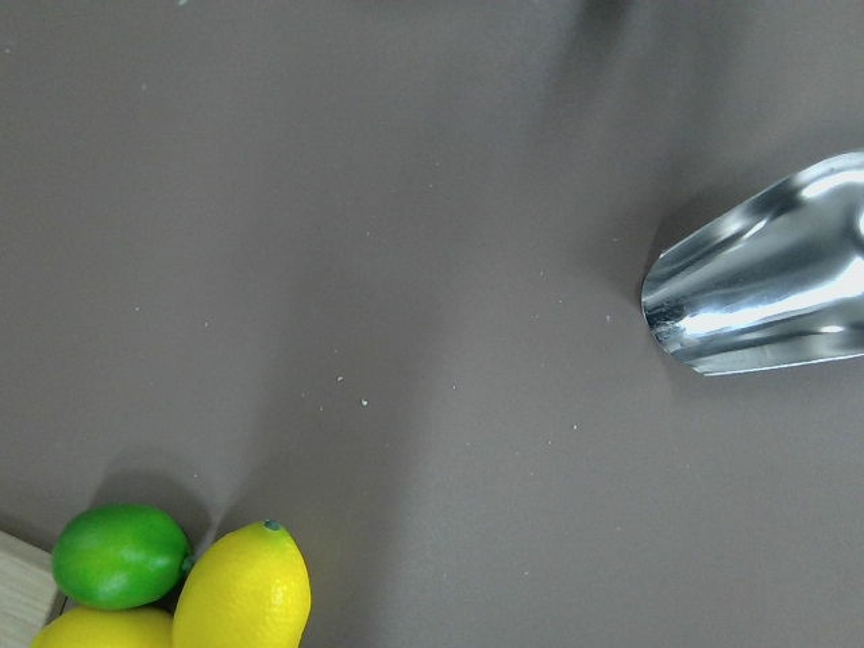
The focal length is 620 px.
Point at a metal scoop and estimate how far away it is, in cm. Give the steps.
Position in the image: (762, 290)
Opposite edges: (748, 199), (771, 369)
Apparent span = √((771 - 748)² + (369 - 199)²) = 172 px
Real span ≈ 8.6 cm
Distance = focal length × real span / apparent span = 620 × 8.6 / 172 = 31.0 cm
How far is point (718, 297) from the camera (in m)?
0.320
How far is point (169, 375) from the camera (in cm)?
35.9
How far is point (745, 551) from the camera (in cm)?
34.2
